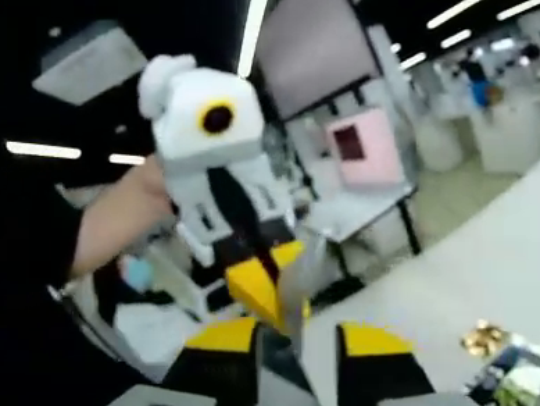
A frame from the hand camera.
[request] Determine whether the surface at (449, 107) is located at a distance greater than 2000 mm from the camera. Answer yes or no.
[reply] yes
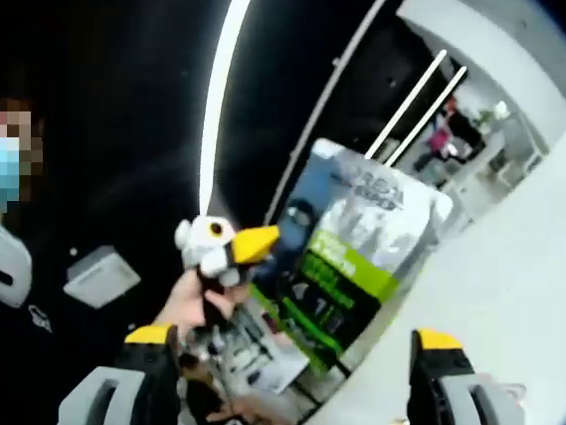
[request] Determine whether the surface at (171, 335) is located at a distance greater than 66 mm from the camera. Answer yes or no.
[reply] yes
